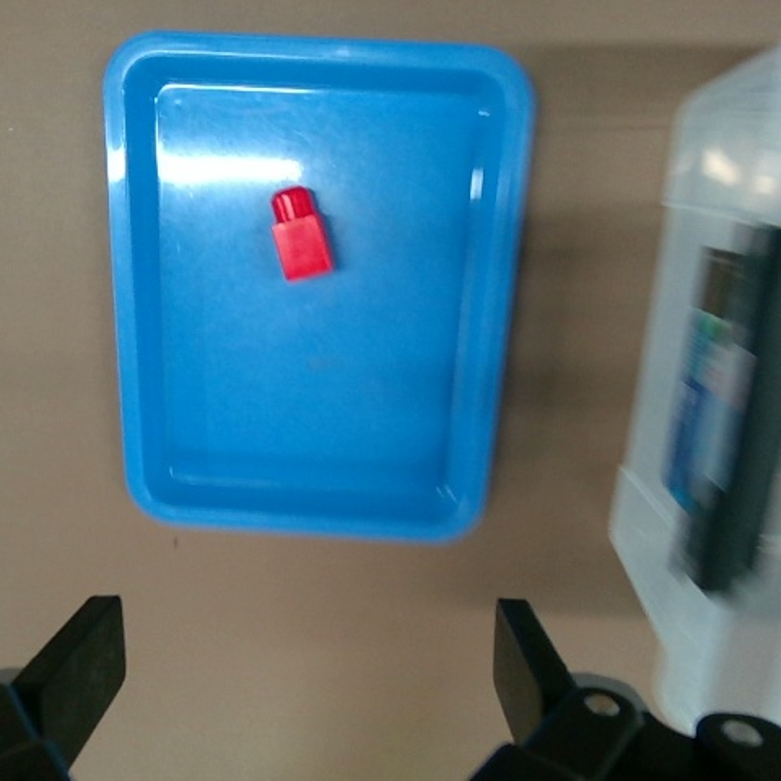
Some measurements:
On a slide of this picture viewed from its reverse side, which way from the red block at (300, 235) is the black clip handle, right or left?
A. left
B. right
A.
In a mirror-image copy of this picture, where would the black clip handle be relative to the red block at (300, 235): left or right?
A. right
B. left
B.
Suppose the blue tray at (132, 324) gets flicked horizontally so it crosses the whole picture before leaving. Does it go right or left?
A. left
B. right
B.
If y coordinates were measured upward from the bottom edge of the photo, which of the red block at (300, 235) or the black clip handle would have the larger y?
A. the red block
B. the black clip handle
A.
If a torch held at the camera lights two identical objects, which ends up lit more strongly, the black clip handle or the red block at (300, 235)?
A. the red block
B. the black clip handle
B.
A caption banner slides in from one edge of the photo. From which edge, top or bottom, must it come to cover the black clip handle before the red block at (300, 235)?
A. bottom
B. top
A.
